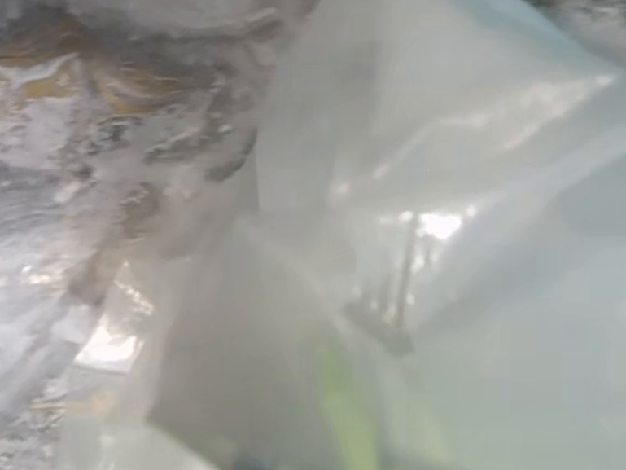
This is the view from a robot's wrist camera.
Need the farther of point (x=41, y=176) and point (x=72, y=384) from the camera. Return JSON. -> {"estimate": "point (x=72, y=384)"}
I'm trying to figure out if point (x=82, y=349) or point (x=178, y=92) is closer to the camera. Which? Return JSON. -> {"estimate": "point (x=178, y=92)"}
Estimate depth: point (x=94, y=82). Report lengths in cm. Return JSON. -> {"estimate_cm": 13.5}
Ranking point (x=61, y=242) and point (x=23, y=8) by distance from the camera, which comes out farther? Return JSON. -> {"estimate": "point (x=61, y=242)"}
